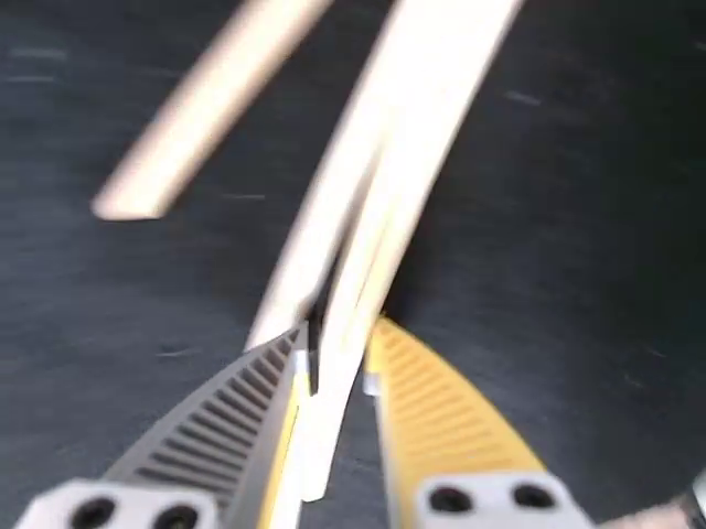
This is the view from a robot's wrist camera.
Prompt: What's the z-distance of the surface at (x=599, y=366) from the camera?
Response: 13.2 centimetres

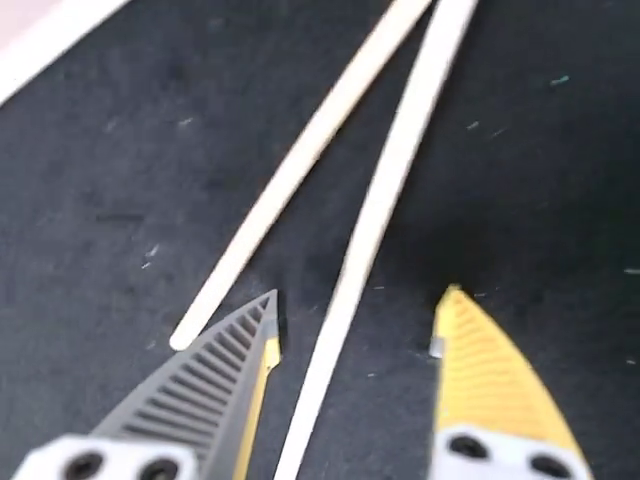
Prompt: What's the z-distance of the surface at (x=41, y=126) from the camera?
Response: 13.0 centimetres

